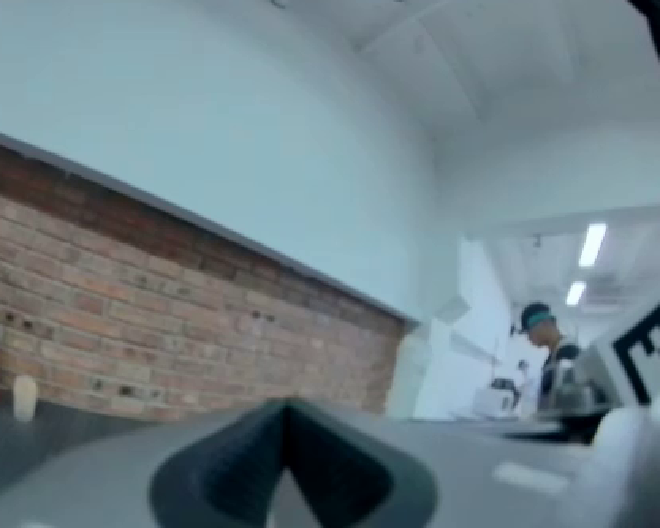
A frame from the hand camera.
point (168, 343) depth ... 22.9 in
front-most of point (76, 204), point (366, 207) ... point (76, 204)
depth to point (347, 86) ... 46.3 in
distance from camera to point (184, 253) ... 25.5 in
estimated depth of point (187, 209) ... 21.8 in
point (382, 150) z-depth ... 52.1 in
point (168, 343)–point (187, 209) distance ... 16.0 in
